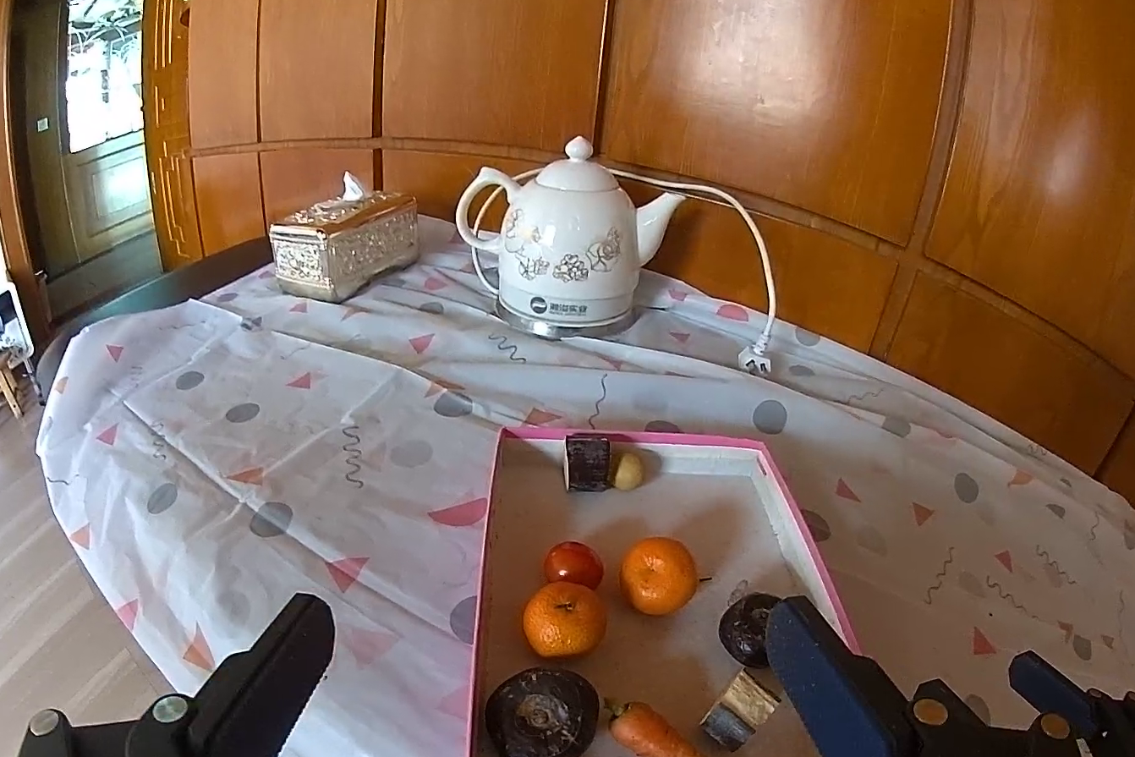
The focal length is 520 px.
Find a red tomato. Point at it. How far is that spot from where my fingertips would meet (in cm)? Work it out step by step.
Where the fingertips would meet: at (547, 580), depth ~ 13.1 cm
Red tomato: at (569, 559), depth ~ 26.4 cm
Ahead = object depth - fingertip depth = 26.4 - 13.1 = 13.3 cm
Right of the fingertips ~ 1.1 cm
Down from the fingertips ~ 2.4 cm
Straight-line distance = sqrt(ahead**2 + right**2 + down**2) = sqrt(13.3**2 + 1.1**2 + 2.4**2) = 13.6 cm
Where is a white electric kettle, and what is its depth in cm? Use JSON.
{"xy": [574, 243], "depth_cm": 46.1}
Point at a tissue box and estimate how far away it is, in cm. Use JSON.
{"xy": [330, 250], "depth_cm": 52.4}
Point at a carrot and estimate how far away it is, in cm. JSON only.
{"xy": [635, 723], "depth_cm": 19.5}
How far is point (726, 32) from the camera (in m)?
0.403
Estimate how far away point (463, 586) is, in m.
0.273
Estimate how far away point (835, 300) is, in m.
0.507
